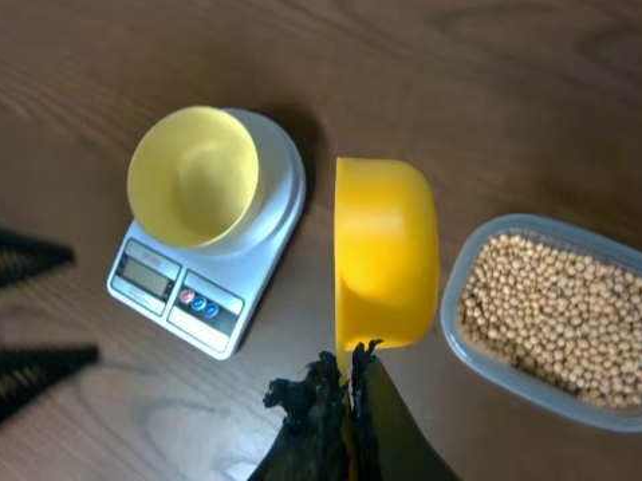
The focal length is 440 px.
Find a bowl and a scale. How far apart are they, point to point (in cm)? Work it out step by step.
Bowl: at (566, 237), depth ~ 30.7 cm
Scale: at (193, 287), depth ~ 40.8 cm
Offset in the image plane ~ 30.0 cm
Depth offset = 40.8 - 30.7 = 10.1 cm
Straight-line distance = sqrt(offset in the image plane**2 + depth offset**2) = sqrt(30.0**2 + 10.1**2) = 31.7 cm
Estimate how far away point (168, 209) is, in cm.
38.8
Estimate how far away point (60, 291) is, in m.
0.462
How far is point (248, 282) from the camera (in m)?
0.395
